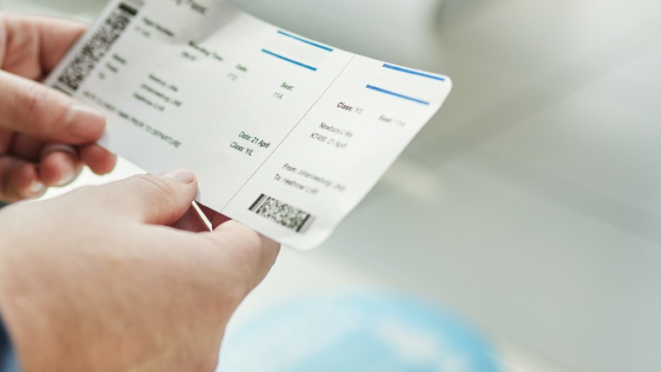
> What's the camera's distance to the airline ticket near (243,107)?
28in.
